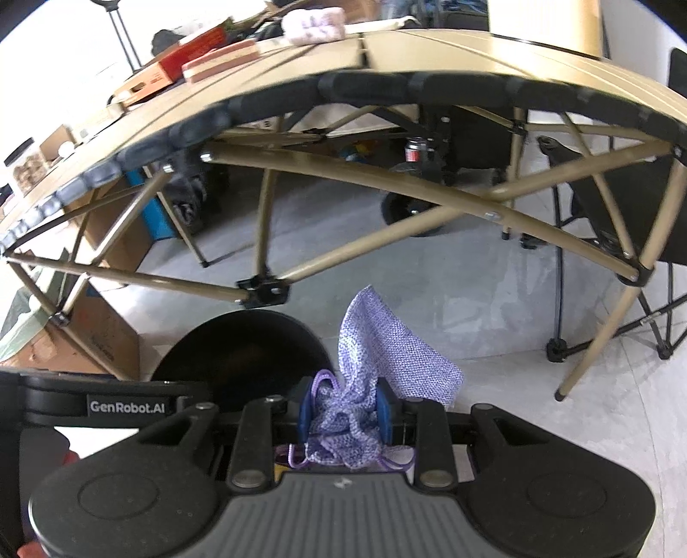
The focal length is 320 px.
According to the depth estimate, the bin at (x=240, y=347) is 37.7 cm from the camera.
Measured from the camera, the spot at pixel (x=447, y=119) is 55.1 cm away.
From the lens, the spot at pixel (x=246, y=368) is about 40.6 cm away.
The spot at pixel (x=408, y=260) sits 73.5 cm from the camera.
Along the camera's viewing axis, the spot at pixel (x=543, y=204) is 79.1 cm out.
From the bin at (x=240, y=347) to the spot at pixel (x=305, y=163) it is 25.9 cm.
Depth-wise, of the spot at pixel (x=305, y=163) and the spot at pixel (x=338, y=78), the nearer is the spot at pixel (x=338, y=78).
